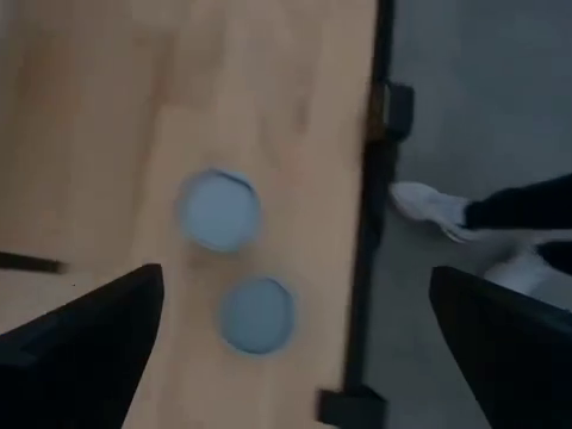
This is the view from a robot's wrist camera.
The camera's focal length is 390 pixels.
i need the depth for pixel 134,57
Give it in cm.
approx. 36.3 cm
What's the 3D distance pixel 134,57 to pixel 109,192? Give it in cm.
approx. 13.3 cm
How far do you reckon pixel 211,201 is from pixel 436,228? Give it in cm.
approx. 110.3 cm
how far is pixel 138,368 from pixel 99,39 in real life
Give it in cm.
approx. 36.9 cm
Depth to pixel 26,305, please. Give it in cm.
approx. 31.3 cm
how far past pixel 211,201 is pixel 436,228, depth-wise
Give it in cm.
approx. 95.9 cm
Which has more distance from the camera: pixel 99,39 or pixel 138,368?
pixel 99,39
Under 80 cm from the camera, pixel 109,192?
yes
